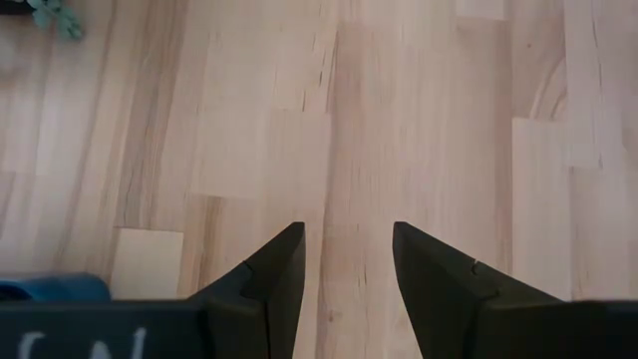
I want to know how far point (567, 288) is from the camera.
about 0.238 m
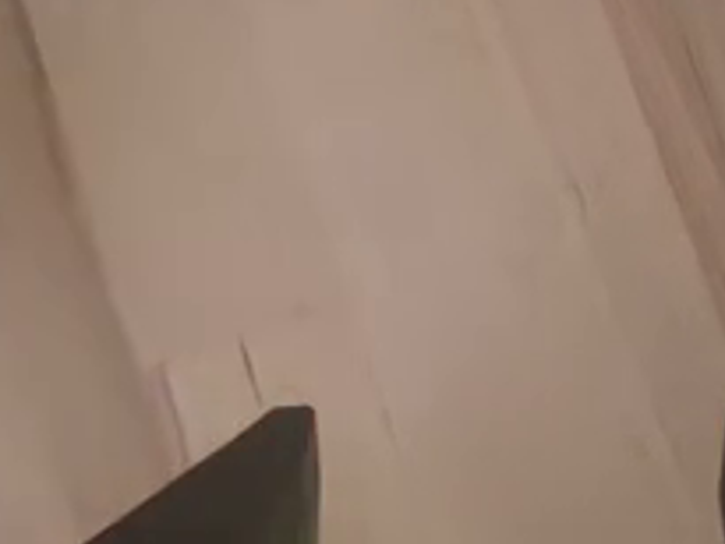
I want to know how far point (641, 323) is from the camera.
about 0.227 m
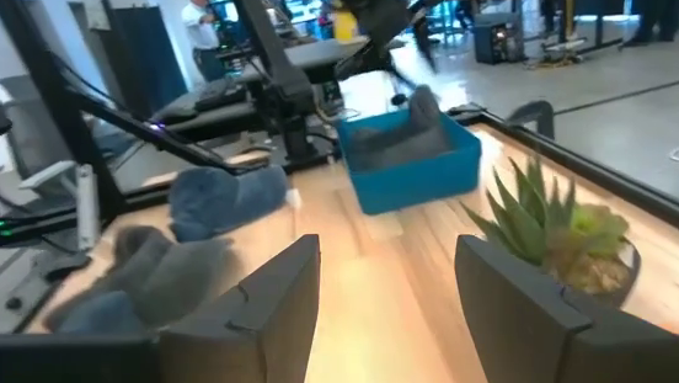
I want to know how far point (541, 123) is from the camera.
about 0.696 m
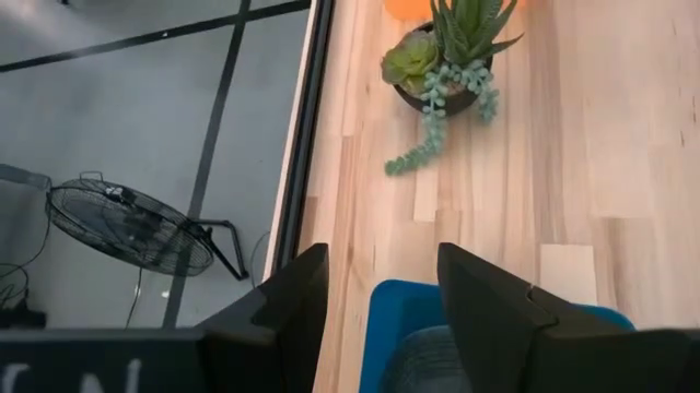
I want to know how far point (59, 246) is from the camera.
about 1.928 m
